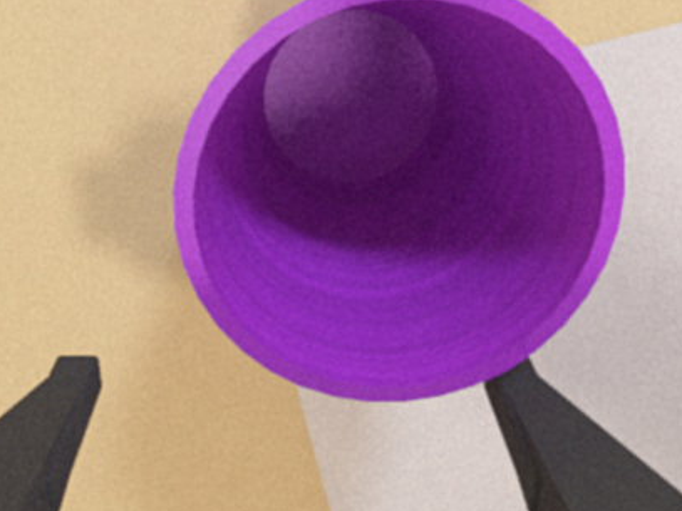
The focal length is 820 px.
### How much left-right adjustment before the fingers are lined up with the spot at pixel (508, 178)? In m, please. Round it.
0.04 m to the right

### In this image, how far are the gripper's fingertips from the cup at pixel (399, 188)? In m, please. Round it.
roughly 0.06 m

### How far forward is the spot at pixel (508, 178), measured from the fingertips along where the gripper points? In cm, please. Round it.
roughly 2 cm

